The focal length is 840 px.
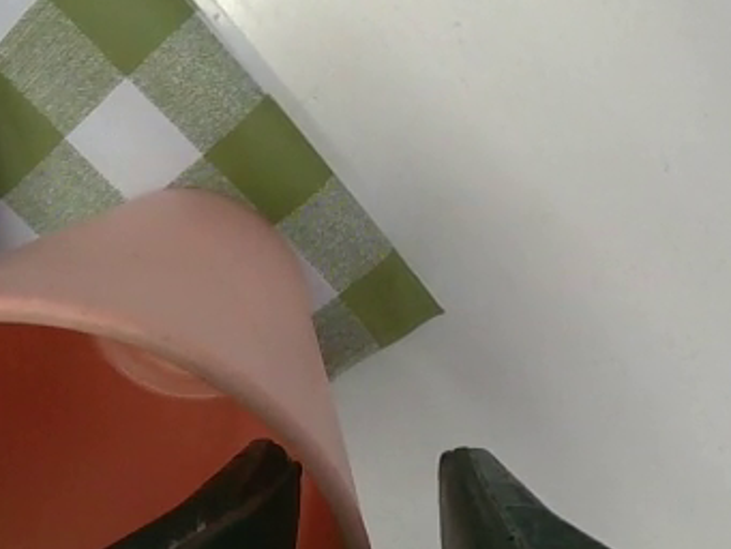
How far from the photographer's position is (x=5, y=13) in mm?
205

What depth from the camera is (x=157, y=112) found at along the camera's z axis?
21.3 centimetres

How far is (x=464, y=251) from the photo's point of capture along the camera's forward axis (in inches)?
9.41

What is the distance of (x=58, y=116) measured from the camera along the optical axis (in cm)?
21.2

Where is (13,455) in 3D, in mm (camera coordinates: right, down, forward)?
(-71, 37, 168)

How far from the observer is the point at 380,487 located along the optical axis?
252mm

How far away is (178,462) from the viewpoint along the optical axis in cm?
20.3

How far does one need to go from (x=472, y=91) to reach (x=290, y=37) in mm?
50

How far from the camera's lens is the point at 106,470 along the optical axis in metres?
0.19

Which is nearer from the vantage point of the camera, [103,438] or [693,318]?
[103,438]

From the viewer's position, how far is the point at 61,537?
16.4 cm

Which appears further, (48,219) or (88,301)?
(48,219)

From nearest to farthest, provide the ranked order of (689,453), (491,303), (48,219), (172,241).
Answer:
(172,241), (48,219), (491,303), (689,453)

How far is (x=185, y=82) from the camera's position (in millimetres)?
212

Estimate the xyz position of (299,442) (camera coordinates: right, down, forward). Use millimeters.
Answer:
(-8, 21, 101)

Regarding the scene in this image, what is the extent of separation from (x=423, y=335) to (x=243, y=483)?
5.23 inches

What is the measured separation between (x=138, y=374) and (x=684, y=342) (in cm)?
16.2

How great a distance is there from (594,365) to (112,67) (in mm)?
158

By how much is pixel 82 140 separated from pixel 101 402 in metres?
0.07

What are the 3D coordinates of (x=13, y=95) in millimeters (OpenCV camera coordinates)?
(-86, -43, 210)

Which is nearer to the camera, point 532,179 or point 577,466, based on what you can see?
point 532,179

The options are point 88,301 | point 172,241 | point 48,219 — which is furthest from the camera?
point 48,219

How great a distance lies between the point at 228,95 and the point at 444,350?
0.304 feet
